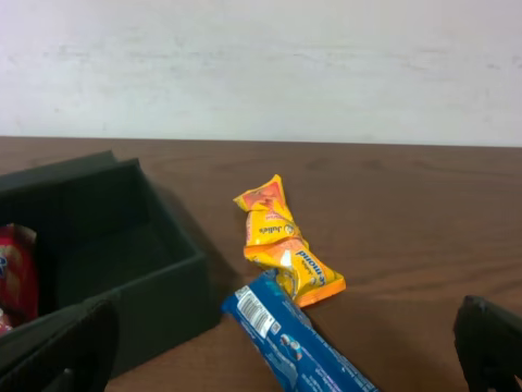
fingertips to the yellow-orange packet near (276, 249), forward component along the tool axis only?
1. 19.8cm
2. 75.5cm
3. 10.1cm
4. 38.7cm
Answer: 1
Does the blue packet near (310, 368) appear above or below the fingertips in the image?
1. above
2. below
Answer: 2
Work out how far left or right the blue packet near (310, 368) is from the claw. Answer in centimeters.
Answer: right by 1.7cm
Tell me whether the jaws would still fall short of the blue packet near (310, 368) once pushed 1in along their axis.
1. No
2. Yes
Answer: 2
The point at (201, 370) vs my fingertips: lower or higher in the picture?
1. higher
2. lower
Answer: 2
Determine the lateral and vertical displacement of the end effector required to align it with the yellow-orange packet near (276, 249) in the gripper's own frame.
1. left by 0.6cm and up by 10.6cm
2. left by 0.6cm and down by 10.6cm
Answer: 2
